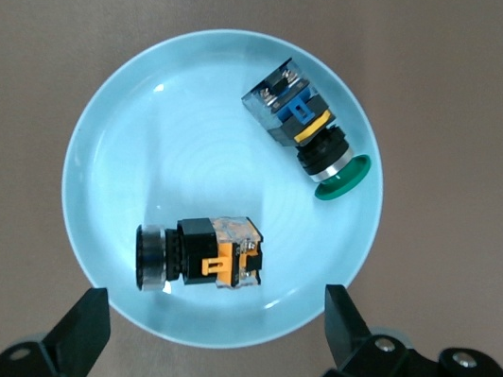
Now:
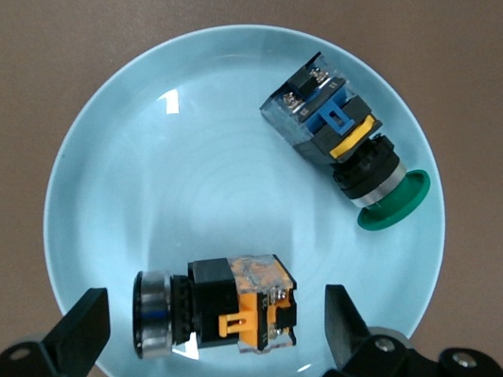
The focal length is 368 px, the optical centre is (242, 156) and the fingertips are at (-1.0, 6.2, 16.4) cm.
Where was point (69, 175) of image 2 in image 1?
[83, 147]
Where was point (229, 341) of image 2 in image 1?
[209, 279]
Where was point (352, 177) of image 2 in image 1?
[311, 157]
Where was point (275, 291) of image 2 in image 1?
[246, 243]
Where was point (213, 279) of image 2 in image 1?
[198, 233]
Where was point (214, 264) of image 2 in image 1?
[198, 222]
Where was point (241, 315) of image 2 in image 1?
[219, 259]
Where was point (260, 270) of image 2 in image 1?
[235, 227]
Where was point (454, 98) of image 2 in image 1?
[398, 98]
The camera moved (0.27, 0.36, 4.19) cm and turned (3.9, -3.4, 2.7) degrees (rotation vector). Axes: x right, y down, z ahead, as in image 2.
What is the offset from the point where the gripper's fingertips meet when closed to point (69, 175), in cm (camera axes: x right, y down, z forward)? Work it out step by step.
Same point in image 1: (83, 147)
Lens distortion: small
With the camera's turn undone = (83, 147) rotated by (-3.9, 3.4, -2.7) degrees = (108, 179)
Parallax in x = 108 - 69 = 39 px
Pixels from centre = 108 - 242 = -134 px
Depth = (focal length * move right - pixels from centre * move ahead) / parallax = (368 * 0.27 - (-134) * 4.19) / 39 = (99.36 - (-561.46)) / 39 = 660.82 / 39 = 16.9 cm
Right of the camera = (x - centre x) * depth / focal length = (69 - 242) * 16.9 / 368 = -7.9 cm
Down from the camera = (y - centre y) * depth / focal length = (175 - 156) * 16.9 / 368 = 0.9 cm
From the fingertips = (right, down, depth) - fingertips = (-7.9, 0.9, 16.9) - (-1.0, 6.2, 16.4) = (-6.9, -5.3, 0.5) cm
Between the fingers? no
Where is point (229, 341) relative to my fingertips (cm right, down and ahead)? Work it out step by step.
Same point in image 1: (209, 279)
Lens distortion: small
With the camera's turn undone = (209, 279) rotated by (-3.9, 3.4, -2.7) degrees = (237, 308)
Parallax in y = 308 - 341 = -33 px
Pixels from centre = 308 - 156 = 152 px
Depth = (focal length * move down - pixels from centre * move ahead) / parallax = (368 * 0.36 - 152 * 4.19) / (-33) = (132.48 - 636.88) / (-33) = -504.4 / (-33) = 15.3 cm
Right of the camera = (x - centre x) * depth / focal length = (229 - 242) * 15.3 / 368 = -0.5 cm
Down from the camera = (y - centre y) * depth / focal length = (341 - 156) * 15.3 / 368 = 7.7 cm
From the fingertips = (right, down, depth) - fingertips = (-0.5, 7.7, 15.3) - (-1.0, 6.2, 16.4) = (0.5, 1.5, -1.1) cm
Between the fingers? maybe
